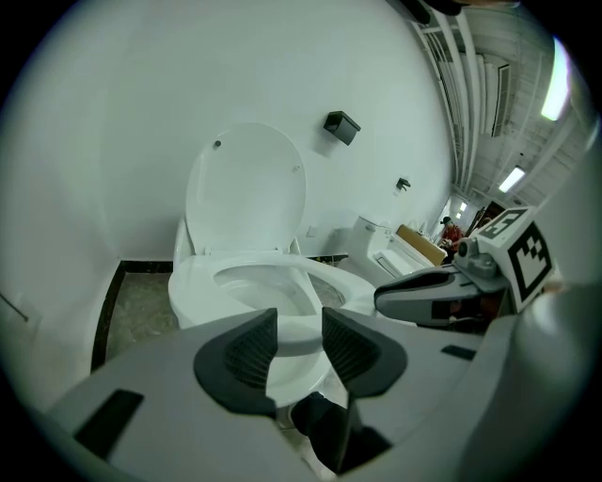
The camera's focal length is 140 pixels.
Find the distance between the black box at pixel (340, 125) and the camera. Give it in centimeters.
59.3 cm
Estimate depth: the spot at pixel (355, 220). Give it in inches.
50.5 in
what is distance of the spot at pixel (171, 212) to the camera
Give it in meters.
0.537 m
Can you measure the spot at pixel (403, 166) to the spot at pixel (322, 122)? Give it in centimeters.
109.6 cm
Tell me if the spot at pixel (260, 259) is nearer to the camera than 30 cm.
No
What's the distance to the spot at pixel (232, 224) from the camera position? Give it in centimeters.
40.9 cm
